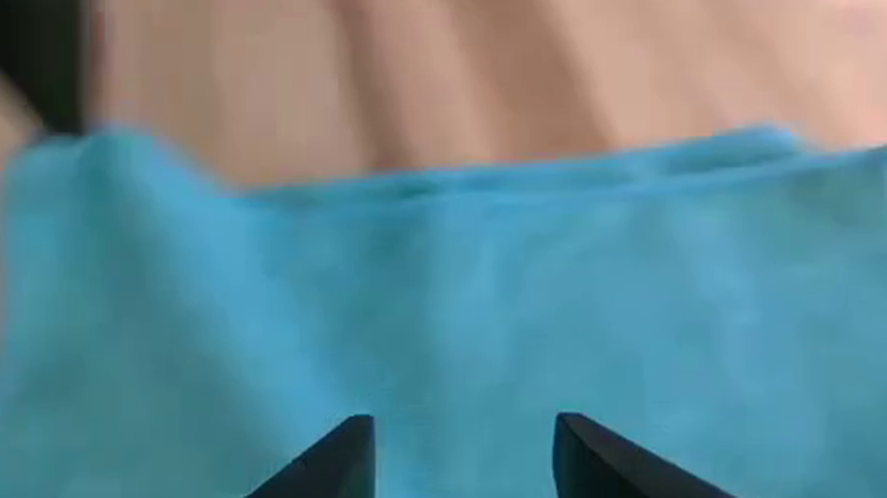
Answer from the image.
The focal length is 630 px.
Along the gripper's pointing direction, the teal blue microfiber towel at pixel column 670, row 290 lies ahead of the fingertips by 9.8 cm.
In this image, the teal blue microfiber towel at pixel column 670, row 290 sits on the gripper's right.
